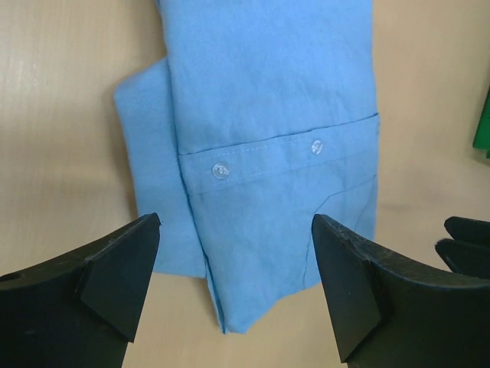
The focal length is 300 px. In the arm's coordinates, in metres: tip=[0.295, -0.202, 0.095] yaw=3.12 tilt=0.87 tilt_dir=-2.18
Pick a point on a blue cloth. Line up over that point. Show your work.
Blue cloth: at (271, 100)
Where the gripper would land: (186, 197)
Gap right in the image ≈ 0.065 m
Gap up in the image ≈ 0.065 m
Image right, in the arm's axes = (cos(yaw), sin(yaw)) = (cos(3.12), sin(3.12)) = (-1.000, 0.022)
Image up, in the arm's axes = (-sin(yaw), cos(yaw)) = (-0.022, -1.000)
Move = gap right * image right + gap up * image up = 0.065 * (-1.000, 0.022) + 0.065 * (-0.022, -1.000) = (-0.066, -0.064) m
Goal = tip + move = (0.295, -0.202) + (-0.066, -0.064) = (0.229, -0.266) m
Length of the move = sqrt((-0.066)^2 + (-0.064)^2) = 0.092 m
Lined up before the move (within 0.02 m)? 0.092 >= 0.02, so no
